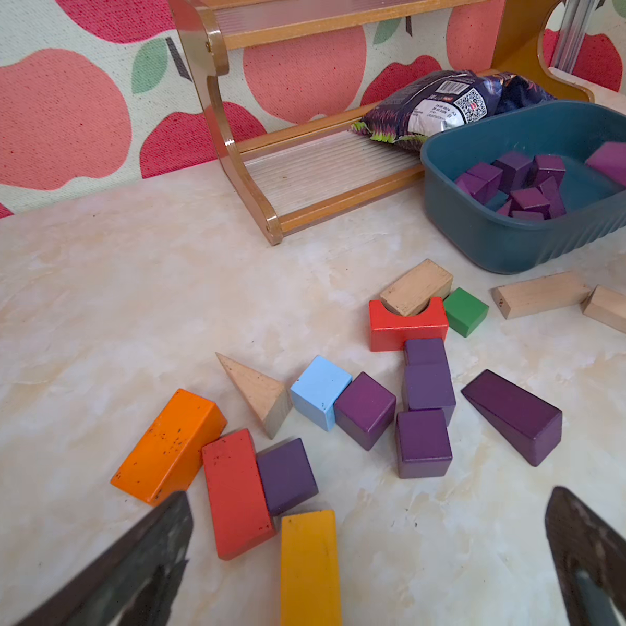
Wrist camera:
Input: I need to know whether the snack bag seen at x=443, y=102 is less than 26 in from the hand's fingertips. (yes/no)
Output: yes
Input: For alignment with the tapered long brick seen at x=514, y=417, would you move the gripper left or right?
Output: right
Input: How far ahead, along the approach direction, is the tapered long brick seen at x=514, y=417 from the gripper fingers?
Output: 11 cm
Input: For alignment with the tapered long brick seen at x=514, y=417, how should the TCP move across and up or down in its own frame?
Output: right: 10 cm; down: 8 cm
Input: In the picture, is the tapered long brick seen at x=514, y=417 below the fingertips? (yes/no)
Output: no
